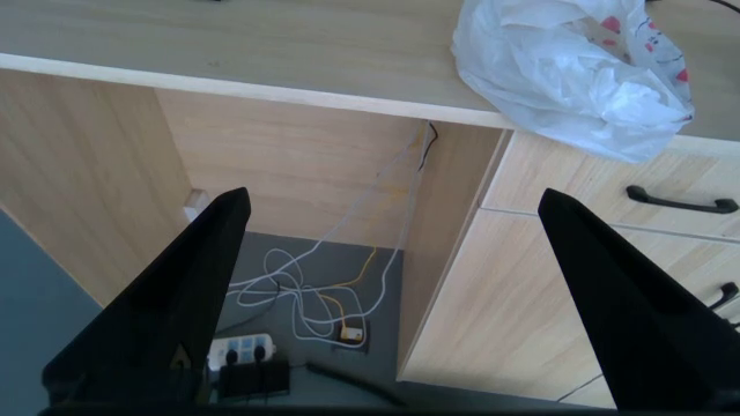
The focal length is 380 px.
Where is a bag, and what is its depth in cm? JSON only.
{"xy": [572, 69], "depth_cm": 32.9}
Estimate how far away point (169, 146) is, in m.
1.05
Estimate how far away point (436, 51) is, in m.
0.48
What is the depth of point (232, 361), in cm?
110.0
